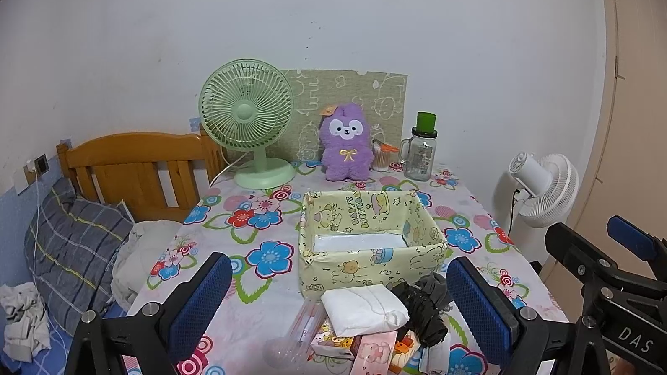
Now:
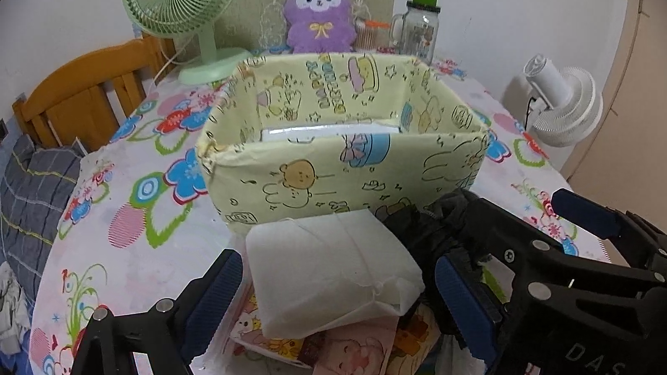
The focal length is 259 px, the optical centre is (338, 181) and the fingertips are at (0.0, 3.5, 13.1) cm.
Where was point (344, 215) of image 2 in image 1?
[370, 286]
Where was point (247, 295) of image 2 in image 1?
[319, 324]
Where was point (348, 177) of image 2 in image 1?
[373, 268]
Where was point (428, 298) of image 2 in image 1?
[413, 326]
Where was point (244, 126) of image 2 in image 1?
[310, 236]
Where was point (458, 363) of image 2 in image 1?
[432, 361]
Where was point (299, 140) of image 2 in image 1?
[352, 252]
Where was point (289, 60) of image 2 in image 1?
[335, 195]
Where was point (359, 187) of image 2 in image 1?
[378, 273]
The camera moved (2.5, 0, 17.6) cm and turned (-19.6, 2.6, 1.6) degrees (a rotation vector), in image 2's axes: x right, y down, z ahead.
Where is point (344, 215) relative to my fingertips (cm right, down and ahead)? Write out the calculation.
Match in image 1: (370, 286)
Lens distortion: too large to triangulate
Depth by eye ≈ 16.4 cm
Right of the camera = (x - centre x) × depth / focal length = (344 - 338) × 16.4 / 259 = 0.4 cm
Down from the camera = (y - centre y) × depth / focal length = (215 - 181) × 16.4 / 259 = 2.2 cm
From the fingertips = (right, down, depth) - fingertips = (0.4, 2.2, 16.4) - (0.0, 3.5, 13.1) = (0.4, -1.3, 3.3) cm
Between the fingers? no
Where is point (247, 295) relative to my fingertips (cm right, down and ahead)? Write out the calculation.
Match in image 1: (319, 324)
Lens distortion: too large to triangulate
Depth by eye ≈ 15.0 cm
Right of the camera ≈ -5.9 cm
Down from the camera ≈ 7.5 cm
From the fingertips = (right, down, depth) - fingertips = (-5.9, 7.5, 15.0) - (0.0, 3.5, 13.1) = (-5.9, 4.0, 1.9) cm
Between the fingers? no
